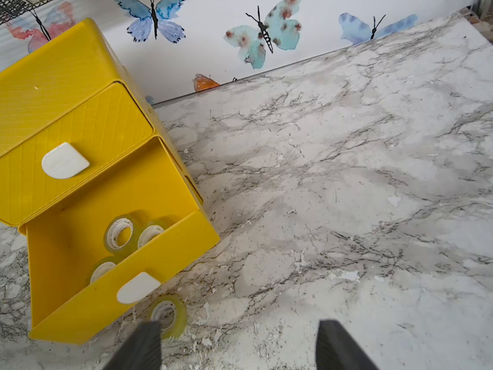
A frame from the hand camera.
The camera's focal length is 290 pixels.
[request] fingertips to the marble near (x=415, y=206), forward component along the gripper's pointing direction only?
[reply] 23.4cm.
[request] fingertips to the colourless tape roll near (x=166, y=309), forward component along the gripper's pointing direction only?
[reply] 19.9cm.
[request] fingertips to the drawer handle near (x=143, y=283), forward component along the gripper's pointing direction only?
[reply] 15.5cm.
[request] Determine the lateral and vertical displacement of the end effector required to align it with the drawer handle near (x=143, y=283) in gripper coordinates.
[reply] Left: 9.0cm, down: 13.6cm.
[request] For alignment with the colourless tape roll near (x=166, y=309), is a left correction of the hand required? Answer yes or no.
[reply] Yes.
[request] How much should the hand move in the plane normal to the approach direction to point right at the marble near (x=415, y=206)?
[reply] Right: 22.0cm, down: 9.8cm.
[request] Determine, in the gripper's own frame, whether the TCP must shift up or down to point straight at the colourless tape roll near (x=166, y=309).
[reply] Down.
